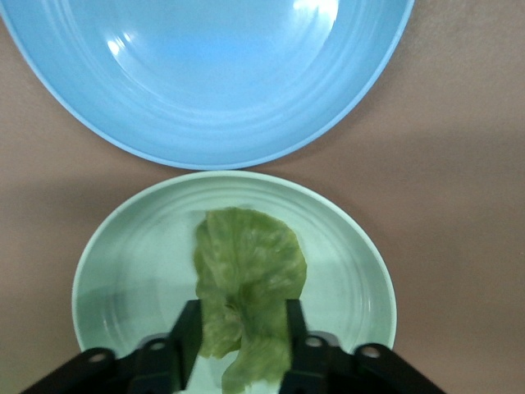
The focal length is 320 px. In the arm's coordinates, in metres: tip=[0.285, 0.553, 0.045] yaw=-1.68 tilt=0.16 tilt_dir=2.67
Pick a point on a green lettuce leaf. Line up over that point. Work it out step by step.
Green lettuce leaf: at (247, 263)
Spot straight below the gripper: (247, 293)
Gap right in the image ~ -0.001 m
Gap up in the image ~ 0.015 m
Image right, in the arm's axes = (cos(yaw), sin(yaw)) = (cos(-1.68), sin(-1.68)) = (-0.109, -0.994)
Image up, in the arm's axes = (-sin(yaw), cos(yaw)) = (0.994, -0.109)
Move = gap right * image right + gap up * image up = -0.001 * (-0.109, -0.994) + 0.015 * (0.994, -0.109) = (0.015, -0.001) m
Goal = tip + move = (0.285, 0.553) + (0.015, -0.001) = (0.300, 0.552) m
Distance to move = sqrt(0.015**2 + (-0.001)**2) = 0.015 m
Lined up already (within 0.02 m)? 0.015 < 0.02, so yes
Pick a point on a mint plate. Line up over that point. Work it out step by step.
Mint plate: at (344, 272)
Spot straight below the gripper: (247, 293)
Gap right in the image ~ 0.059 m
Gap up in the image ~ 0.003 m
Image right, in the arm's axes = (cos(yaw), sin(yaw)) = (cos(-1.68), sin(-1.68)) = (-0.109, -0.994)
Image up, in the arm's axes = (-sin(yaw), cos(yaw)) = (0.994, -0.109)
Move = gap right * image right + gap up * image up = 0.059 * (-0.109, -0.994) + 0.003 * (0.994, -0.109) = (-0.003, -0.059) m
Goal = tip + move = (0.285, 0.553) + (-0.003, -0.059) = (0.282, 0.494) m
Distance to move = sqrt((-0.003)**2 + (-0.059)**2) = 0.059 m
Lined up already (within 0.02 m)? 0.059 >= 0.02, so no
